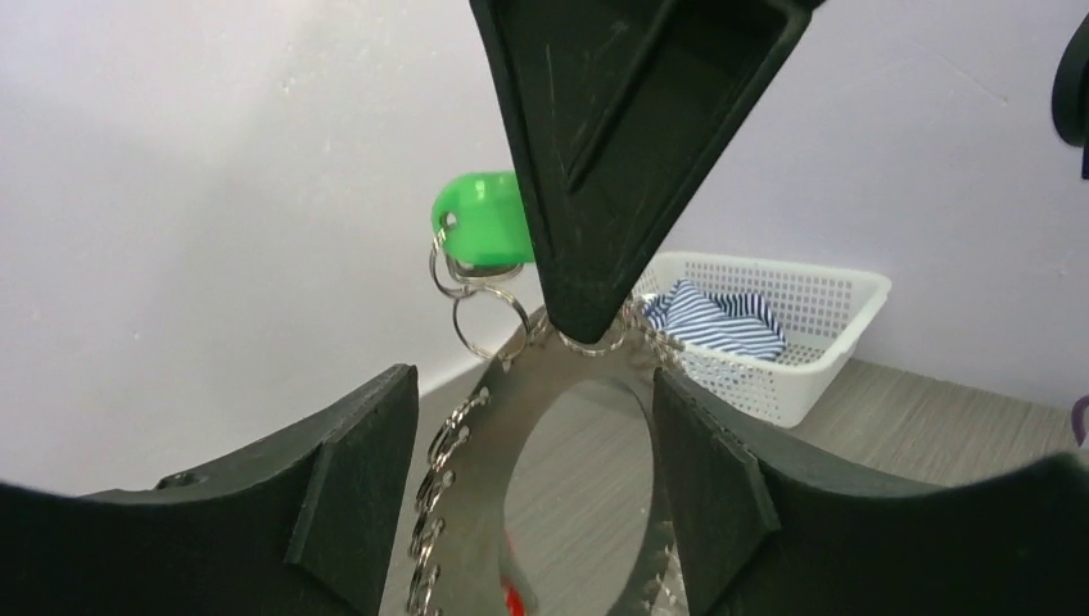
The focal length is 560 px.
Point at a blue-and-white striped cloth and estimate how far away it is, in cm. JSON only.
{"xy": [719, 321], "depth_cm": 78.4}
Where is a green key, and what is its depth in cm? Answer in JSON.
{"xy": [478, 204], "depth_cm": 12.9}
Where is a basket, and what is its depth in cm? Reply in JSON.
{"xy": [826, 300], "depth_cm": 74.1}
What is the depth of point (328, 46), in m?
0.694
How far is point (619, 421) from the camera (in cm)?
69.9
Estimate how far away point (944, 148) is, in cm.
59.5
